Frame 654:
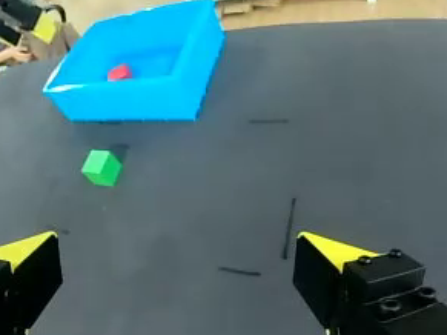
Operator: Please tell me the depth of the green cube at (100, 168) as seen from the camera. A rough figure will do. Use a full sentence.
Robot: The depth at the green cube at (100, 168) is 36 cm.
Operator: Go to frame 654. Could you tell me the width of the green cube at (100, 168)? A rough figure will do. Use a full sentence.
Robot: To grasp the green cube at (100, 168), the gripper must open about 4 cm.
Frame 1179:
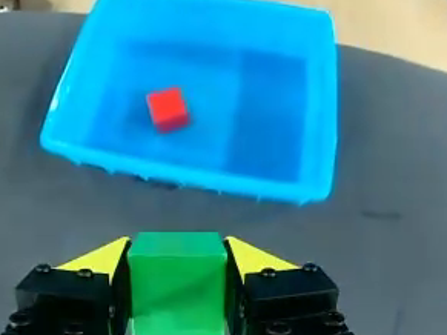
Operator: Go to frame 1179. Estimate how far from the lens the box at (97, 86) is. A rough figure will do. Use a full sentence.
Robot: From where the picture was taken, the box at (97, 86) is about 32 cm away.
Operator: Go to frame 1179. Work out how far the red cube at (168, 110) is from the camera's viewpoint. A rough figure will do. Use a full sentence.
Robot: Relative to the camera, the red cube at (168, 110) sits at a depth of 29 cm.
